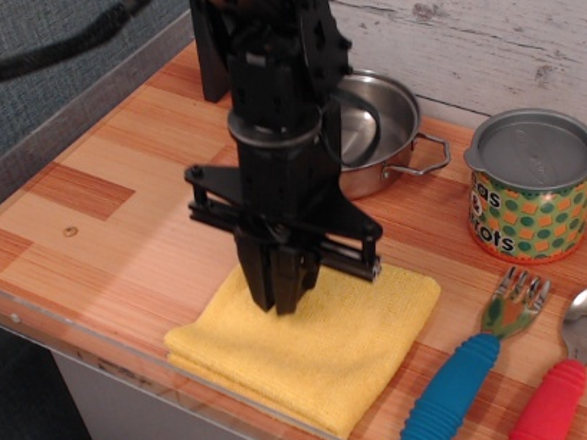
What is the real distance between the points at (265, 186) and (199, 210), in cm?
5.8
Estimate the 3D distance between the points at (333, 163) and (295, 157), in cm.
4.0
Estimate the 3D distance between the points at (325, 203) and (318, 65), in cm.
7.4
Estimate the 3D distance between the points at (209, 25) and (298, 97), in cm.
4.5
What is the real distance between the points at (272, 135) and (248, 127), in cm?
1.2
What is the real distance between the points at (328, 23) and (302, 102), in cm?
3.6
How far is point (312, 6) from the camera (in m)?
0.33
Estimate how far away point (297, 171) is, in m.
0.38
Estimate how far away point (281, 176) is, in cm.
38.1
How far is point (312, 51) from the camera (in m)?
0.34
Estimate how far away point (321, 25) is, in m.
0.34
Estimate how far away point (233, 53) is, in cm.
35.1
